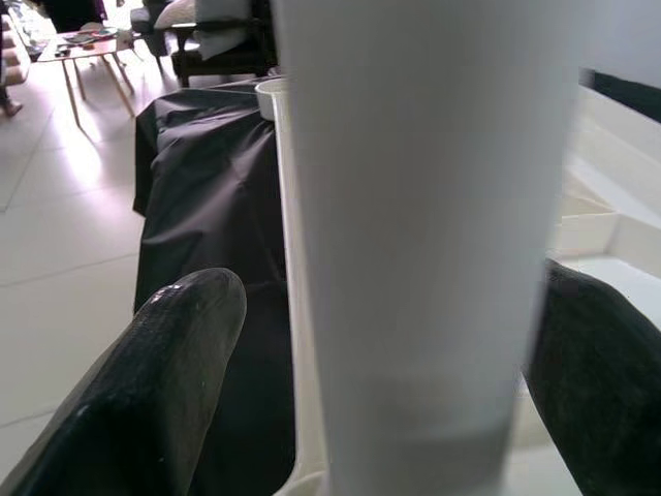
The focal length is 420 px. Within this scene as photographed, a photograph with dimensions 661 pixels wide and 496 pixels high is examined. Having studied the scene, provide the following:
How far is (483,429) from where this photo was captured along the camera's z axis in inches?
3.08

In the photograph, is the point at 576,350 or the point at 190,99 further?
the point at 190,99

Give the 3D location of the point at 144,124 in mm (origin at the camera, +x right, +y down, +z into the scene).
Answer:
(-268, -170, 600)

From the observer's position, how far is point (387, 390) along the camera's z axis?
70 millimetres

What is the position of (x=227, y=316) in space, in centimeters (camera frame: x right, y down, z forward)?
(-2.2, 1.6, 8.9)

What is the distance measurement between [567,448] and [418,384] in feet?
0.097

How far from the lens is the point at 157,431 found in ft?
0.194

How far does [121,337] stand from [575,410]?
0.249 feet

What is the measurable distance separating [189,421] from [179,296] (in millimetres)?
22

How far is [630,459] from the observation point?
60 mm

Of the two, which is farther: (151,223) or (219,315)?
(151,223)

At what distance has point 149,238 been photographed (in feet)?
1.183

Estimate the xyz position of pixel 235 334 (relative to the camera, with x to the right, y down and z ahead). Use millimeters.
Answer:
(-22, 21, 98)

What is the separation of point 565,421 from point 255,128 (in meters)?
0.480

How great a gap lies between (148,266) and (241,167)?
142 mm

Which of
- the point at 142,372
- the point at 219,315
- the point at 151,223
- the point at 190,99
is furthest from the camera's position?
the point at 190,99

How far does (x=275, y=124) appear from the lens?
19.26 inches

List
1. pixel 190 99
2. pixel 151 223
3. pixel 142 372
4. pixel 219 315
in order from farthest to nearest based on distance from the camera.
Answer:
pixel 190 99 > pixel 151 223 > pixel 219 315 > pixel 142 372

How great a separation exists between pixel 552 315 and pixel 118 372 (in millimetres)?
72

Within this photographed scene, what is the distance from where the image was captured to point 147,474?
6.0cm

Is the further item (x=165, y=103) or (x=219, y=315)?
(x=165, y=103)

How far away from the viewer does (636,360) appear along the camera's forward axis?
61 millimetres

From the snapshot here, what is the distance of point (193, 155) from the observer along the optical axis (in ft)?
1.460
